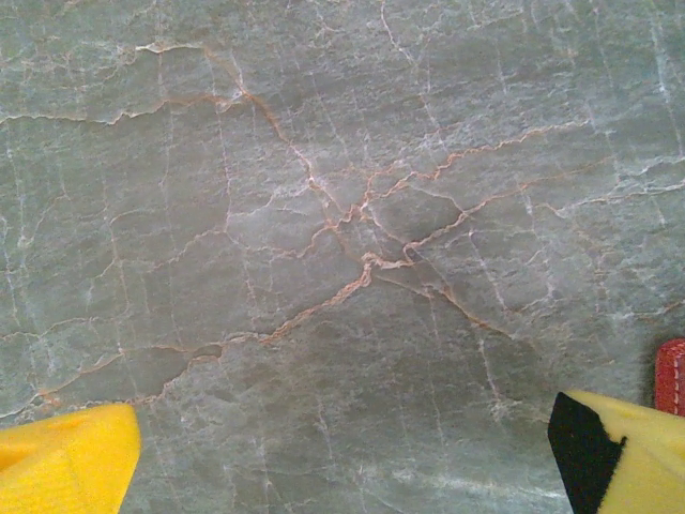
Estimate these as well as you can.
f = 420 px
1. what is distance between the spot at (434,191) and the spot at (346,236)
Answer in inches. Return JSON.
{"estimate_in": 1.1}
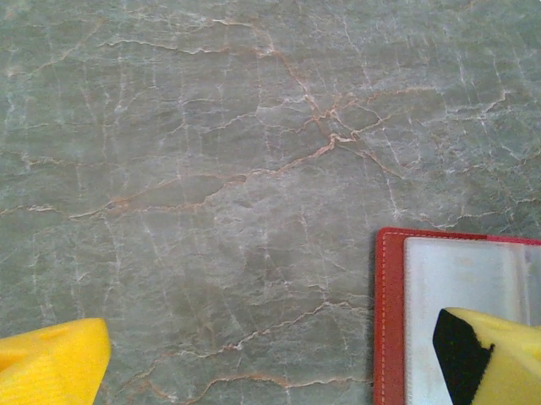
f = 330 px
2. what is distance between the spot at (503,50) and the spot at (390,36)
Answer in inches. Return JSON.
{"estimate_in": 2.7}
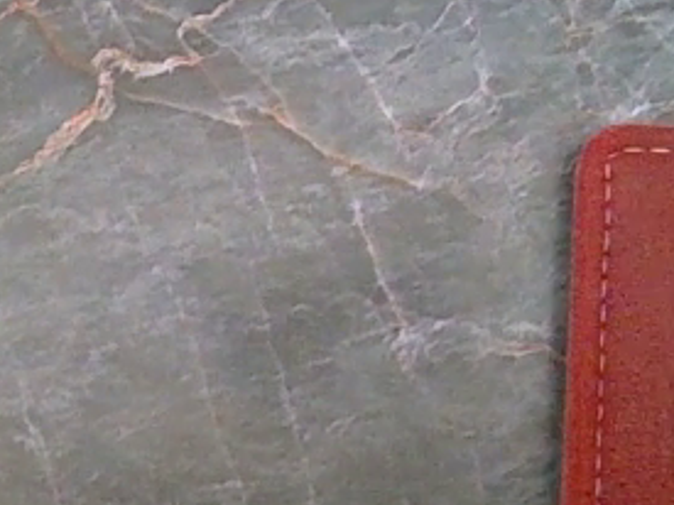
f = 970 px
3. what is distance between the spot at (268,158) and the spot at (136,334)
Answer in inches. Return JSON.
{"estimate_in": 1.1}
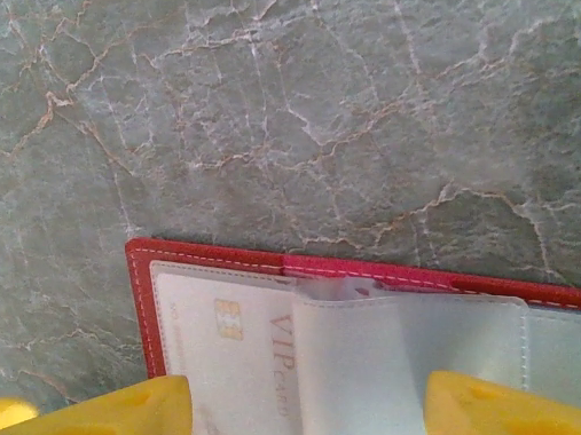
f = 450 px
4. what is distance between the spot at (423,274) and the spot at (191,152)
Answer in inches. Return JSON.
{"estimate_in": 2.8}
